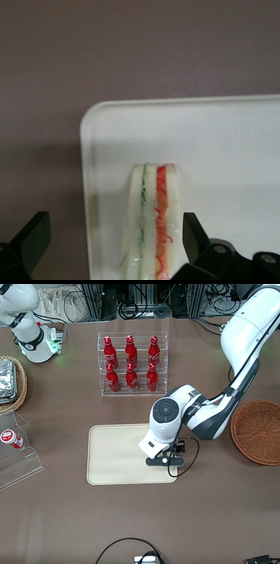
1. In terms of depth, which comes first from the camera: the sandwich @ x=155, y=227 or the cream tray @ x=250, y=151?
The sandwich.
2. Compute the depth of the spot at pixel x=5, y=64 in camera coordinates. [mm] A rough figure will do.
266 millimeters.
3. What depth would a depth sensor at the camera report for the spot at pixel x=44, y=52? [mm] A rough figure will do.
264 millimeters.
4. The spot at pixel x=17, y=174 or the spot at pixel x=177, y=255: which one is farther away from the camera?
The spot at pixel x=17, y=174.
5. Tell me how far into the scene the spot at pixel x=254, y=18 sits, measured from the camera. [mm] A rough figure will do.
256 millimeters.
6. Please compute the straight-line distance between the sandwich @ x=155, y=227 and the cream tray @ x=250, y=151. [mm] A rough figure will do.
143 millimeters.
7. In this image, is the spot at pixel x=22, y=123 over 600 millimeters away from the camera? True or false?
False.
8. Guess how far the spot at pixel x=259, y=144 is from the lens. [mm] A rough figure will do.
266 millimeters.
